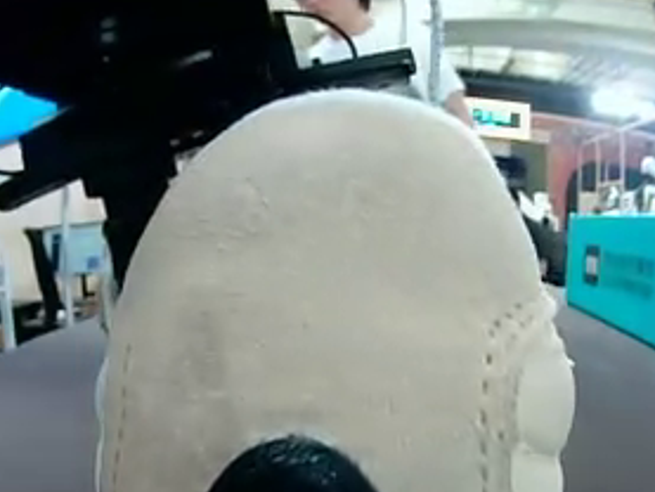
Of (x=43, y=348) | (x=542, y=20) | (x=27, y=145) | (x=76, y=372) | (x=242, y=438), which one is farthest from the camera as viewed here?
(x=542, y=20)

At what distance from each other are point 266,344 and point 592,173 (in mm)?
6553

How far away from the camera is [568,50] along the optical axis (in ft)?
18.492

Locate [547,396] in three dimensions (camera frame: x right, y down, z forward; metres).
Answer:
(0.032, 0.021, 0.065)

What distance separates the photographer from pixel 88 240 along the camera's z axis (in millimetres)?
2696

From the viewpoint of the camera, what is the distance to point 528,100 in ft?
19.877

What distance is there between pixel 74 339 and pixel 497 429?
1.554ft

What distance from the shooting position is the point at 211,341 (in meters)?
0.066

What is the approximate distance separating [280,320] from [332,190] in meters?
0.020

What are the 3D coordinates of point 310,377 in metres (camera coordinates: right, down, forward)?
(-0.002, 0.017, 0.063)

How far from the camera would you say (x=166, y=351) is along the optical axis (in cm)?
6.7

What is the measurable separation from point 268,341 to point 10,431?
247 mm

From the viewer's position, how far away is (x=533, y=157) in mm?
6022

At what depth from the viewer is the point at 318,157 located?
2.93 inches

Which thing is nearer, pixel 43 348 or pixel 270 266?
pixel 270 266

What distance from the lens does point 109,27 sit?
0.099 m

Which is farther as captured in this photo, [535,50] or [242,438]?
[535,50]

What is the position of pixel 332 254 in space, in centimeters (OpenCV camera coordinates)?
(0.1, 0.1, 6.9)

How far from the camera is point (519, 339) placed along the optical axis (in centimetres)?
6.7

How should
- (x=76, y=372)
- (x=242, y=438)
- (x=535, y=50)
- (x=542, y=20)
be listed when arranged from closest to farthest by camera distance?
(x=242, y=438), (x=76, y=372), (x=542, y=20), (x=535, y=50)

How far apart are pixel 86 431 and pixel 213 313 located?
8.57 inches

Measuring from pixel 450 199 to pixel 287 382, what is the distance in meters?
0.035

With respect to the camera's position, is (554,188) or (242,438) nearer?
(242,438)
